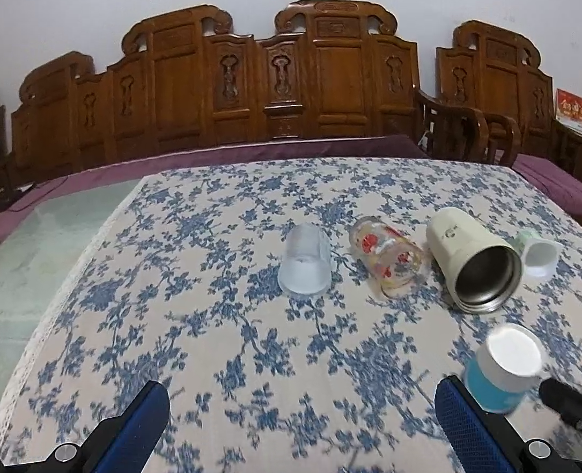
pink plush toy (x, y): Pink plush toy not found
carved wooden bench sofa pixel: (325, 80)
